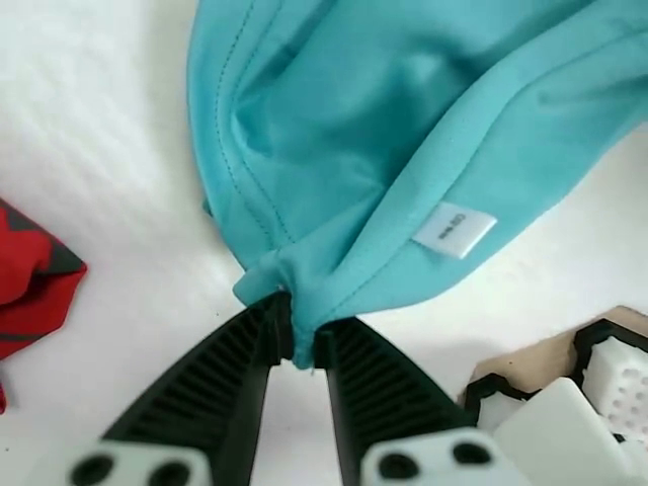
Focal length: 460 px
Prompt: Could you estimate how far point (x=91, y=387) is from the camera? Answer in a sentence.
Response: From where the picture was taken, point (x=91, y=387) is about 7.8 inches away.

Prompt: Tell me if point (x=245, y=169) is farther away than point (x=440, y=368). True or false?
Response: false

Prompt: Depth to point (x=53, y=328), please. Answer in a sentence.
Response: Looking through the camera, point (x=53, y=328) is about 6.7 inches away.

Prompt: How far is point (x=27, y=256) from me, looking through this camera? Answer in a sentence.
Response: From the lens, point (x=27, y=256) is about 5.4 inches away.

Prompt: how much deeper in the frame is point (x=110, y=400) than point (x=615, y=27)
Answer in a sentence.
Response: From the camera, point (x=110, y=400) is more distant than point (x=615, y=27) by 2.6 inches.

